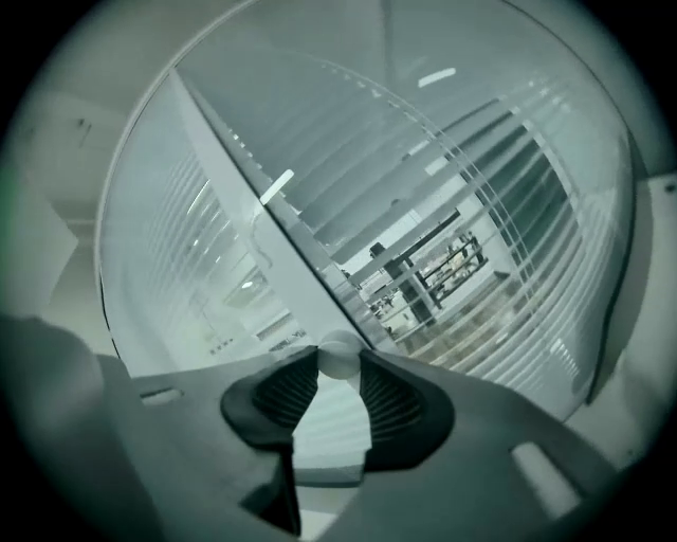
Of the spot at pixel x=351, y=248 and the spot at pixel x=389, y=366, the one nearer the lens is the spot at pixel x=389, y=366.
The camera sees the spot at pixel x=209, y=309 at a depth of 16.4 cm.
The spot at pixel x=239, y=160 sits 13.0 cm from the camera.
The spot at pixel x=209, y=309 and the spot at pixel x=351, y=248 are 18.9 cm apart.
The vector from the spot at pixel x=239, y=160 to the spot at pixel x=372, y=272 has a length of 17.4 cm.
